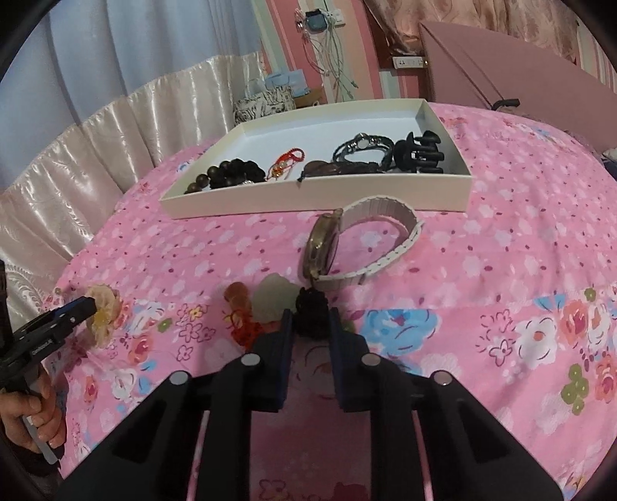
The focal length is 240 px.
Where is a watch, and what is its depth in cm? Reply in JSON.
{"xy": [320, 251], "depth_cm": 12.7}
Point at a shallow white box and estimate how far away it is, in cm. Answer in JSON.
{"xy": [318, 129], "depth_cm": 33.7}
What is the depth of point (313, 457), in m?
0.08
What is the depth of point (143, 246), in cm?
24.8
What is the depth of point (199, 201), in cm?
22.8
